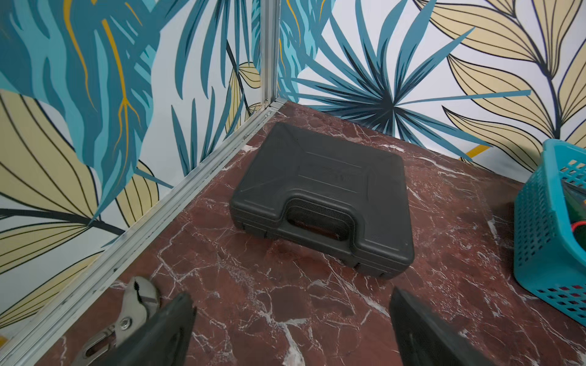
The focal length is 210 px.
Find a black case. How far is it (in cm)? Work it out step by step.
Position in the image: (320, 193)
Endpoints: (249, 167), (410, 225)
Apparent size = sqrt((410 - 249)**2 + (225 - 167)**2) = 171 px
Real size ~ 22.2 cm
Distance from the camera = focal length * real size / apparent size = 210 * 22.2 / 171 = 27.3 cm
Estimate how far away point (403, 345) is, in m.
0.086
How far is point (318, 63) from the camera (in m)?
0.491
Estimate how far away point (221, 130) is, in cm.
46.7
